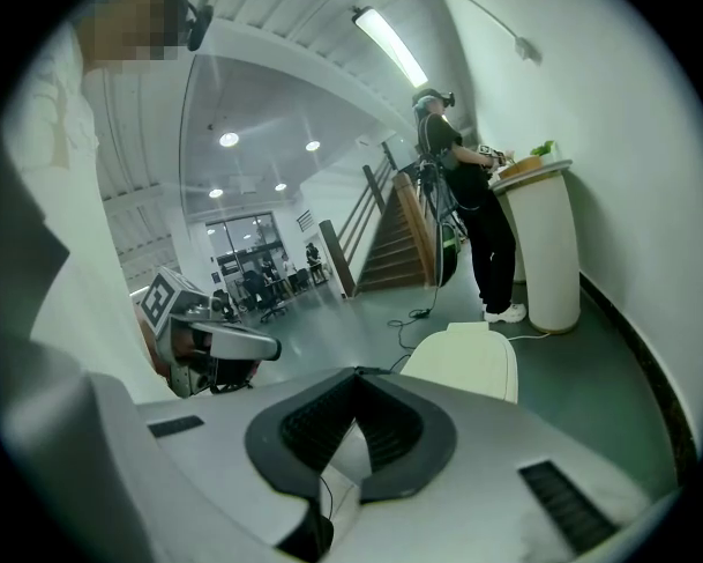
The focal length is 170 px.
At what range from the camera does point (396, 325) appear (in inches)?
57.12

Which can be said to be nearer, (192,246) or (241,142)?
(241,142)

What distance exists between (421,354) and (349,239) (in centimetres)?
285.3

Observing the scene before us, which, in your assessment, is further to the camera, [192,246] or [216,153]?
[192,246]

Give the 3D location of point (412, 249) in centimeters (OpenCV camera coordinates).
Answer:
(96.4, -51.0, 262.6)

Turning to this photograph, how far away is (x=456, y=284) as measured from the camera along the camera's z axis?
1692mm

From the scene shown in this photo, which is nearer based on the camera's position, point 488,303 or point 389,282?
point 488,303

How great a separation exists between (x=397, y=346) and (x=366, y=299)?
132.8cm

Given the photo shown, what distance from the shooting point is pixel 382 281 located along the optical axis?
2.58m

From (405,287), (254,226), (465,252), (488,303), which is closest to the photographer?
(488,303)

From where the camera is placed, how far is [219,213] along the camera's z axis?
240.46 inches

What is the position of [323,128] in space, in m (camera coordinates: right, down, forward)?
(-0.873, -4.731, 4.329)

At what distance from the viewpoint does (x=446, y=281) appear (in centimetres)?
103.5

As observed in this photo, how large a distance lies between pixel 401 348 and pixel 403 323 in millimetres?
350

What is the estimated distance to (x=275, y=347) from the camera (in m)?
0.17

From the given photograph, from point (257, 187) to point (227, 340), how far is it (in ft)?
25.65

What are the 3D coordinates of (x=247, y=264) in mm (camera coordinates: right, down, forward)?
(-4421, -727, 6763)

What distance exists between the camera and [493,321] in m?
0.91

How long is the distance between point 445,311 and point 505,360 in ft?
3.90

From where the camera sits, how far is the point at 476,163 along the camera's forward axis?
72.0 cm

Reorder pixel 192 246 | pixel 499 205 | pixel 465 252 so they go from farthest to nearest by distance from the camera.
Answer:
1. pixel 192 246
2. pixel 465 252
3. pixel 499 205

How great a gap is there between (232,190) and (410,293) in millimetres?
7248

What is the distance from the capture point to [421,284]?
2.12 meters
